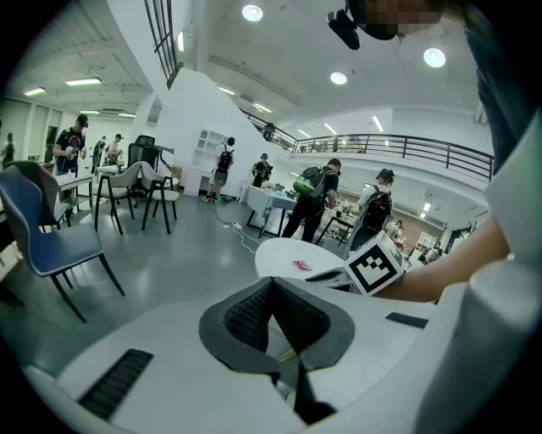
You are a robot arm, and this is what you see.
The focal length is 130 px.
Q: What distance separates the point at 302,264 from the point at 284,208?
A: roughly 1.62 meters
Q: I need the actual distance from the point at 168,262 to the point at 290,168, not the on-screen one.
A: Around 7.36 meters, point to point.
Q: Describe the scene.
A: A fisheye view shows a large, bright indoor space with white walls, a grey floor and a railed upper level. Several people, many wearing dark caps and backpacks, stand around tables, and there are chairs on the left. In the foreground are dark gripper jaws, with a person's arm and a black-and-white square marker to the right.
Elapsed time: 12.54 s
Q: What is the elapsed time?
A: The elapsed time is 12.54 s.
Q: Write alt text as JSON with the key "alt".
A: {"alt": "Fisheye view past dark gripper jaws into a bright hall where people stand around tables"}
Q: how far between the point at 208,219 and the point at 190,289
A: Estimated: 1.53 meters.
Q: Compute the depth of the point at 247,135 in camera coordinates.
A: That's 3.99 meters.
